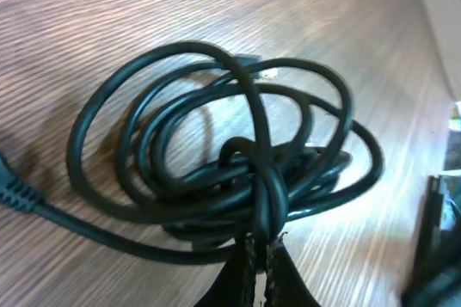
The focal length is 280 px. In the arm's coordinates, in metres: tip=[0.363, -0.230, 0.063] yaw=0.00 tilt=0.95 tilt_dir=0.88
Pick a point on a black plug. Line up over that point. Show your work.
Black plug: at (10, 192)
Spot straight below the gripper: (211, 244)
Error right in the image ≈ -0.067 m
Error up in the image ≈ 0.020 m
Image right, in the arm's axes = (cos(yaw), sin(yaw)) = (cos(0.00), sin(0.00)) = (1.000, 0.000)
Image up, in the arm's axes = (-sin(yaw), cos(yaw)) = (0.000, 1.000)
Move = error right × image right + error up × image up = -0.067 × (1.000, 0.000) + 0.020 × (0.000, 1.000) = (-0.067, 0.020) m
Target = tip + move = (0.363, -0.230) + (-0.067, 0.020) = (0.296, -0.210) m
Distance to move = √((-0.067)² + 0.020²) = 0.070 m
Lined up before the move (within 0.02 m)? 0.070 ≥ 0.02, so no
